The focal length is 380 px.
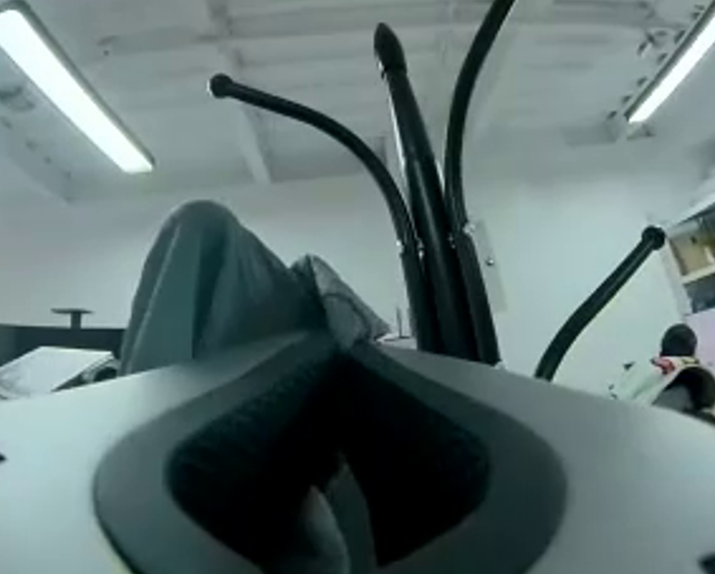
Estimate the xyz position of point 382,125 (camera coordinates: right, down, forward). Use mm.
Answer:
(180, -1083, 2427)

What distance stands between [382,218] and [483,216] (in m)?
0.676

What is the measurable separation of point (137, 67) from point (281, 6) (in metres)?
0.857

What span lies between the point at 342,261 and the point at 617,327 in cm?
188.5

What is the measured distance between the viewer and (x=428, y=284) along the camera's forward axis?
0.265 m

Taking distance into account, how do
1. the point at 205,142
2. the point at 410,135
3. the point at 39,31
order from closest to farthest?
the point at 410,135 < the point at 39,31 < the point at 205,142

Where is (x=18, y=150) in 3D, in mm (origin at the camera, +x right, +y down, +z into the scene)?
(-2290, -727, 1932)

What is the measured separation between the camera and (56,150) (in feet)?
7.016

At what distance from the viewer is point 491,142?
99.94 inches

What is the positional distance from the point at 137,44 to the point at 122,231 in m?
1.511

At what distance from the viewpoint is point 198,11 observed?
3.706ft

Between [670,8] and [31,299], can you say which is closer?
[670,8]

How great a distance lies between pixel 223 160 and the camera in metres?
2.559

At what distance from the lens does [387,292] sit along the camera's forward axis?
249.1cm

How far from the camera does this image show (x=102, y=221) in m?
2.530

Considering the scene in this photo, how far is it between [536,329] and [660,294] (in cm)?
113.1

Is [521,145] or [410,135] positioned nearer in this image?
[410,135]

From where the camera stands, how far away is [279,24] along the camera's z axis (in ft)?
4.690

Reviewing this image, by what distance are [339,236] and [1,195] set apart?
2949 mm

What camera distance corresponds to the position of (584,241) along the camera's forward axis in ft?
8.114

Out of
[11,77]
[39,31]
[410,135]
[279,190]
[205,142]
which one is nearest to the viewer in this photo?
[410,135]

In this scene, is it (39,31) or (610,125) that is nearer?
(39,31)

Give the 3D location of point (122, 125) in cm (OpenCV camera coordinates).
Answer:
(-110.1, -67.8, 147.5)
